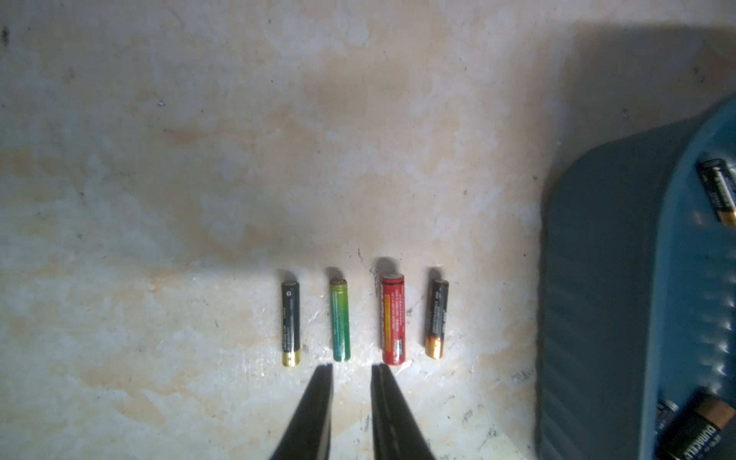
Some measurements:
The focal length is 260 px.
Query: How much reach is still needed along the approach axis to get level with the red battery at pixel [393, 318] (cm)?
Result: The red battery at pixel [393, 318] lies ahead of the gripper tips, along the gripper axis, by 4.4 cm.
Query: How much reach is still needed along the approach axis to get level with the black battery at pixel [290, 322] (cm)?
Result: The black battery at pixel [290, 322] lies ahead of the gripper tips, along the gripper axis, by 4.1 cm.
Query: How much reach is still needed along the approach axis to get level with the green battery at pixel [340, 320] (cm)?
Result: The green battery at pixel [340, 320] lies ahead of the gripper tips, along the gripper axis, by 4.4 cm.
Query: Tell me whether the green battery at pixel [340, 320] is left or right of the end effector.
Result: To reach the green battery at pixel [340, 320], the hand has to go left.
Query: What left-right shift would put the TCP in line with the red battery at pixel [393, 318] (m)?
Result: Laterally, the red battery at pixel [393, 318] lies away from the gripper tips by 0.019 m to the right.
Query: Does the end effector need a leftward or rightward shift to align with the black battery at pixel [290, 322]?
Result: Relative to my fingers, the black battery at pixel [290, 322] is on my left.
